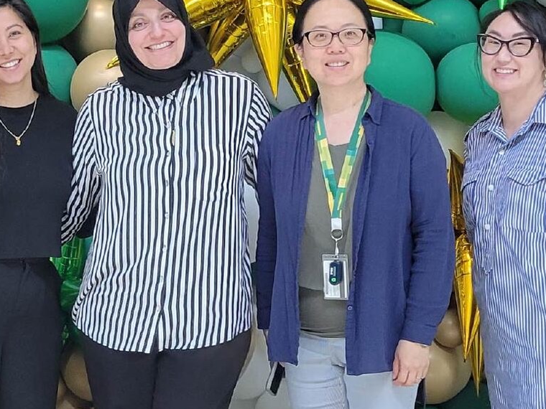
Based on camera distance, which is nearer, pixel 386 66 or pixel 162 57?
pixel 162 57

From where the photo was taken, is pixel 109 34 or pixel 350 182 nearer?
pixel 350 182

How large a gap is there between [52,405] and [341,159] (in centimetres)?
88

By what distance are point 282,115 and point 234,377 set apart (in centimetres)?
58

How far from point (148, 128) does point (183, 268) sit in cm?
31

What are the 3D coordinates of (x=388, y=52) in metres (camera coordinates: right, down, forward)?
(0.29, -0.39, 2.62)

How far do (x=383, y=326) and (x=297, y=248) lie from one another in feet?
0.75

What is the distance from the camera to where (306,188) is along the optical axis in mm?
2052

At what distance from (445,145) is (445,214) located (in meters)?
0.77

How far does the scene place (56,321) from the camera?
2.25 meters

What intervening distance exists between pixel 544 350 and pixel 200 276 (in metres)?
0.73

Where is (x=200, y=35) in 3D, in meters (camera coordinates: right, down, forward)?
(-0.18, -0.41, 2.43)

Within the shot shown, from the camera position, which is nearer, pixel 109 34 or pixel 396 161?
pixel 396 161

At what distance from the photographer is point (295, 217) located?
6.73 feet

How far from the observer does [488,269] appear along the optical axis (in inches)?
88.1

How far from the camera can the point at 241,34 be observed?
8.82 feet

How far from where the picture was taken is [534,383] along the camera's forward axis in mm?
2196

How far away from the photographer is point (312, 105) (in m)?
2.12

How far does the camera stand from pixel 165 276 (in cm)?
208

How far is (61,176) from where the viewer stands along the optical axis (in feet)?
7.26

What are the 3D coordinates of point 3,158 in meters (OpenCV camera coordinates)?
(-0.60, -0.10, 2.16)
